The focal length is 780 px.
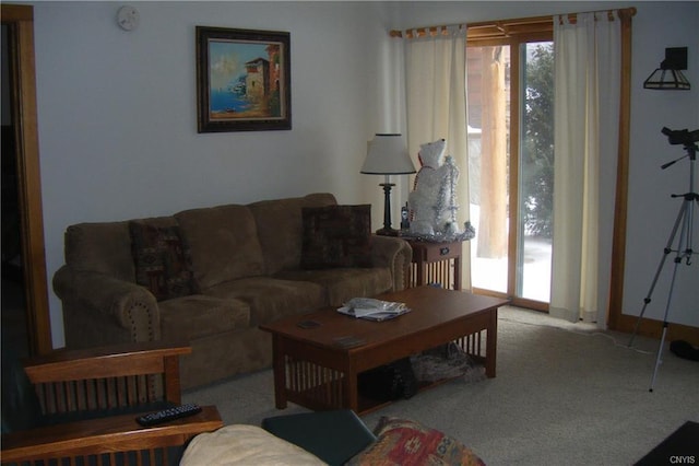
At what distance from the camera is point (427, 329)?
381cm

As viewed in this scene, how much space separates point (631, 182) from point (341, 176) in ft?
7.22

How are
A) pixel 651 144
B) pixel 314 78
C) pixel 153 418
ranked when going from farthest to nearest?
pixel 314 78, pixel 651 144, pixel 153 418

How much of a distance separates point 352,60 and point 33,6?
99.8 inches

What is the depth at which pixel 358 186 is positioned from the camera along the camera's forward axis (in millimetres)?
6328

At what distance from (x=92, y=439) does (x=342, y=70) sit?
170 inches

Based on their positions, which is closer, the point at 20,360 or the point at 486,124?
the point at 20,360

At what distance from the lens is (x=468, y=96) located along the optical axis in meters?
6.04

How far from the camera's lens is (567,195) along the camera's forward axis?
5.33 meters

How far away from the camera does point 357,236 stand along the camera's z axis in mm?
5199

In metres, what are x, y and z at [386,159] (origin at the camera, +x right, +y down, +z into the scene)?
(0.26, -0.53, 5.55)

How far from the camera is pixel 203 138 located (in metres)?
5.21

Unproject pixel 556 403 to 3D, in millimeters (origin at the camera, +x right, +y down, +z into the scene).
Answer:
(1063, 873, 3990)

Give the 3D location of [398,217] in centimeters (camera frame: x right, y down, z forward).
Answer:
(41, -13, 657)

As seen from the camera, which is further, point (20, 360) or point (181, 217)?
point (181, 217)

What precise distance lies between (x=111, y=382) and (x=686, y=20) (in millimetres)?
3887

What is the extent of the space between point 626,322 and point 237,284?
258 centimetres

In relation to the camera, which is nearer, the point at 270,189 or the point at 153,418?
the point at 153,418

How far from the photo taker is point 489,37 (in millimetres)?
5840

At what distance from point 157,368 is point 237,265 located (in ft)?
6.49

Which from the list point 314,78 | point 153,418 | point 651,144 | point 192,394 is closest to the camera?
point 153,418

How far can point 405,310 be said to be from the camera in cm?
405

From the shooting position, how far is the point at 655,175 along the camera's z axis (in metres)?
4.93
